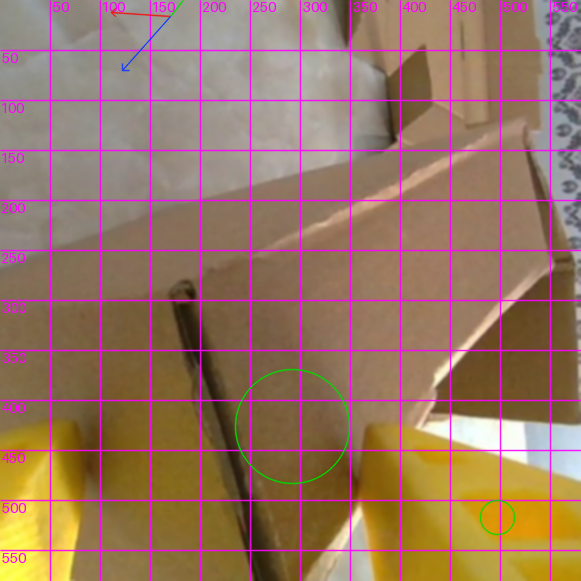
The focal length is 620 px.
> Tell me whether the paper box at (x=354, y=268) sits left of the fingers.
no
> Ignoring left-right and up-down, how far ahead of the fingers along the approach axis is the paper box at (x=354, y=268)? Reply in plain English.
Along the gripper's pointing direction, the paper box at (x=354, y=268) lies ahead of the fingertips by 20 mm.
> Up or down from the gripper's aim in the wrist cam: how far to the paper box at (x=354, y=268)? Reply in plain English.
In tool coordinates, the vertical delta from the gripper's pointing axis to the paper box at (x=354, y=268) is 20 mm up.
